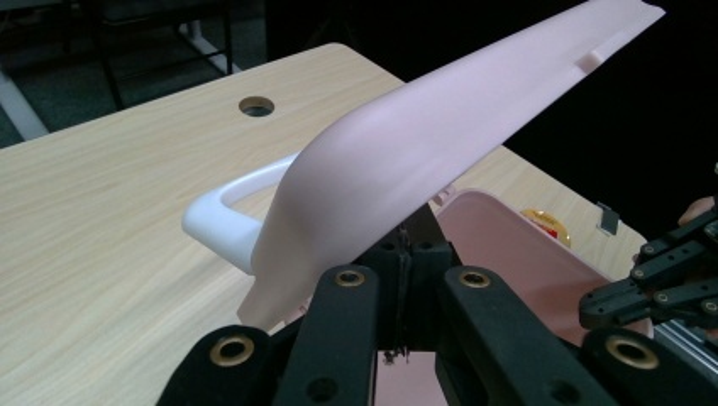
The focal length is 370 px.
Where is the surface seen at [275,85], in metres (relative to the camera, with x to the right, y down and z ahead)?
(-0.128, -0.181, 0.563)

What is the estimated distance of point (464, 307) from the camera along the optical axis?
65mm

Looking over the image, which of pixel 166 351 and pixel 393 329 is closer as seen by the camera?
pixel 393 329

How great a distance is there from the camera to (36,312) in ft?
0.977

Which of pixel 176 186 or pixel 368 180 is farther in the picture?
pixel 176 186

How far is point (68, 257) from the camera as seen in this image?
1.086 ft

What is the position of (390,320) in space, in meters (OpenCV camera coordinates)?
(0.007, 0.027, 0.084)

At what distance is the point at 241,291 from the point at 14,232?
0.710ft

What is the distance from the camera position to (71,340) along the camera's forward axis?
28.9 cm

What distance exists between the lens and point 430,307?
83mm

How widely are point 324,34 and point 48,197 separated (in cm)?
126.4

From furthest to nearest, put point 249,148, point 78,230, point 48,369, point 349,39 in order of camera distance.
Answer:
point 349,39 → point 249,148 → point 78,230 → point 48,369

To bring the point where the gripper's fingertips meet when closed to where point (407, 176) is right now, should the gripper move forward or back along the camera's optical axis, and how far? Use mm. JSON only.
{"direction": "back", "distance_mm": 34}

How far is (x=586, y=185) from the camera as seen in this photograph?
37.93 inches

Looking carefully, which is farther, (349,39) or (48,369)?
(349,39)

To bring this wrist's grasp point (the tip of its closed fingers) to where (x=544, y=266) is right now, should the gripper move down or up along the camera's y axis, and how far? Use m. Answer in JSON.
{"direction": "down", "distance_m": 0.043}

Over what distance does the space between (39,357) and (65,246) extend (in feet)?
0.337

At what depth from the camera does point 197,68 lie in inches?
62.61

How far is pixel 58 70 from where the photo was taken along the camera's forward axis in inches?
55.60

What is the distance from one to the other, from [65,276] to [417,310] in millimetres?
362

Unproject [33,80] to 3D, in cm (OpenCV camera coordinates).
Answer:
(-120.6, -45.5, 135.1)

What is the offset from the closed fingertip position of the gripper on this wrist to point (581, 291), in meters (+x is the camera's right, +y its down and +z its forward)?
(0.161, 0.061, 0.166)

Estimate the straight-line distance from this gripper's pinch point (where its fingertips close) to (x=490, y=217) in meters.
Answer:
0.218

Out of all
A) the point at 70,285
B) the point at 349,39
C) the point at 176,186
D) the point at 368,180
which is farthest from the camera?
the point at 349,39

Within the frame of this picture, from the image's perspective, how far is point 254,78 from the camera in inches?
22.23

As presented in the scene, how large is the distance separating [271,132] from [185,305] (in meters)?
0.252

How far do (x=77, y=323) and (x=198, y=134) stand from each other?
0.825ft
